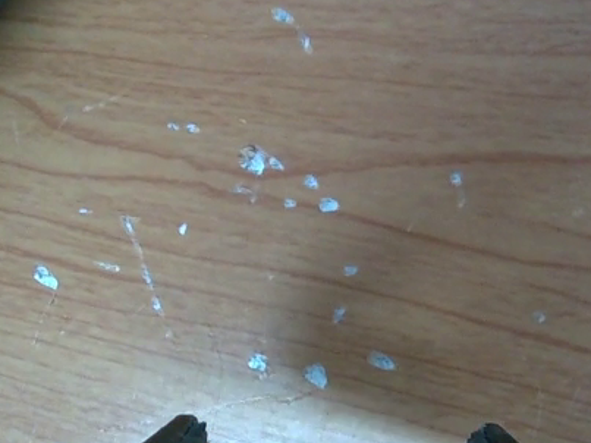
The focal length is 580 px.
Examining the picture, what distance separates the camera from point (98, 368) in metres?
0.127

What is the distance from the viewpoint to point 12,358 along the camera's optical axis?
134mm

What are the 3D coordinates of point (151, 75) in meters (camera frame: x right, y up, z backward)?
(-0.029, 0.029, -0.119)

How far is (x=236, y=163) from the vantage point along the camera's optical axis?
0.376ft

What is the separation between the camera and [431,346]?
10.5 cm

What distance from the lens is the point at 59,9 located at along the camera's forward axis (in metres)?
0.124

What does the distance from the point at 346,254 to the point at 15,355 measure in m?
0.081

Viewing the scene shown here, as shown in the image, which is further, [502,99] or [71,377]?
[71,377]

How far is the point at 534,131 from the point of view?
98mm

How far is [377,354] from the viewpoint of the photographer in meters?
0.108

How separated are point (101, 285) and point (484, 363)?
8.1 cm

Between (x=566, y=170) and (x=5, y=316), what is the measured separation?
4.83 inches

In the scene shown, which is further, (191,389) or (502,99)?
(191,389)

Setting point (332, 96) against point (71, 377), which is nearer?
point (332, 96)

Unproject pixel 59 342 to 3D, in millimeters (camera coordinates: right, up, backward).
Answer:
(-52, -27, -130)

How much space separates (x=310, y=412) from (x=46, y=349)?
0.204ft

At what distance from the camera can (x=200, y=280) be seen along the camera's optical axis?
118 mm

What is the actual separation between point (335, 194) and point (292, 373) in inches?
1.44

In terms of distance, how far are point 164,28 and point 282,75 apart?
27 mm

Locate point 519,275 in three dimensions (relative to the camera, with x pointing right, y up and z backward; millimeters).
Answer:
(40, -10, -100)

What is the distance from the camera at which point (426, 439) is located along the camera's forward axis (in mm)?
106
